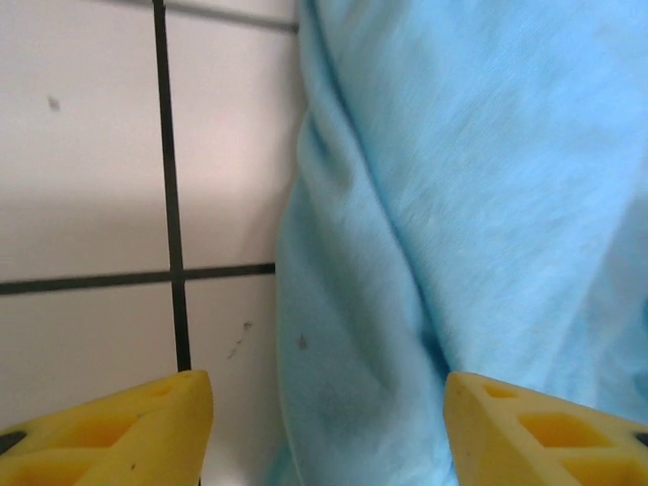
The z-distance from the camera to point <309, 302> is 0.132 metres.
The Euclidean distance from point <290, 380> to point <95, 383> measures 0.055 metres.
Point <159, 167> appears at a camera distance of 0.130 metres.
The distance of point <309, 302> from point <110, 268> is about 0.061 metres.
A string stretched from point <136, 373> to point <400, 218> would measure 0.090 metres.
